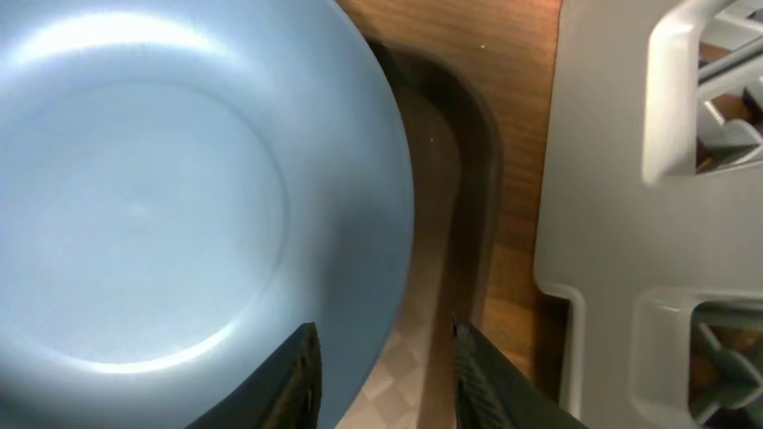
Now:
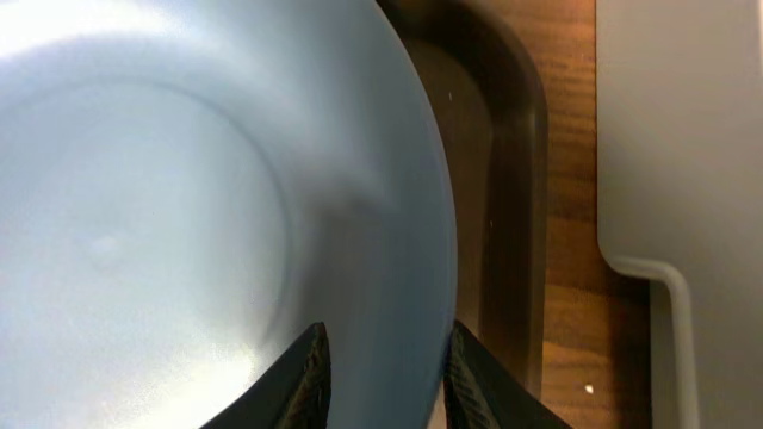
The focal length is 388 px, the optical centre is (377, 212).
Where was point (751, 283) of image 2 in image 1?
[620, 304]
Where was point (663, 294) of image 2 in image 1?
[571, 313]
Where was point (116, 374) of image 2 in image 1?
[137, 329]
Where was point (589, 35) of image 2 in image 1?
[545, 107]
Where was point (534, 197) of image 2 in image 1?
[487, 227]
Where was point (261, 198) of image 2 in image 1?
[273, 202]
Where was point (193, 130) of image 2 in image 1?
[225, 141]
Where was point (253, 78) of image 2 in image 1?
[280, 107]
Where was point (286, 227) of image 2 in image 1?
[290, 227]
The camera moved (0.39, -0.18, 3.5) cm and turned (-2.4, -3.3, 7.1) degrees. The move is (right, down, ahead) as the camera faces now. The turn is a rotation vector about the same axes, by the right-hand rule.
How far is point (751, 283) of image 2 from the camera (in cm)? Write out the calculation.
Same point in image 1: (620, 304)
Lens distortion: small
Corrected for the turn = (620, 304) rotated by (2.4, 3.3, -7.1) degrees = (659, 257)
Parallax in x = 659 - 751 = -92 px
Pixels from centre = 659 - 377 = 282 px
Depth = (focal length × move right - pixels from centre × move ahead) / parallax = (388 × 0.39 - 282 × 3.5) / (-92) = (151.32 - 987) / (-92) = -835.68 / (-92) = 9.1 cm
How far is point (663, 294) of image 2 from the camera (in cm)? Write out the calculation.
Same point in image 1: (571, 313)
Lens distortion: small
Corrected for the turn = (571, 313) rotated by (2.4, 3.3, -7.1) degrees = (608, 272)
Parallax in x = 608 - 663 = -55 px
Pixels from centre = 608 - 377 = 231 px
Depth = (focal length × move right - pixels from centre × move ahead) / parallax = (388 × 0.39 - 231 × 3.5) / (-55) = (151.32 - 808.5) / (-55) = -657.18 / (-55) = 11.9 cm
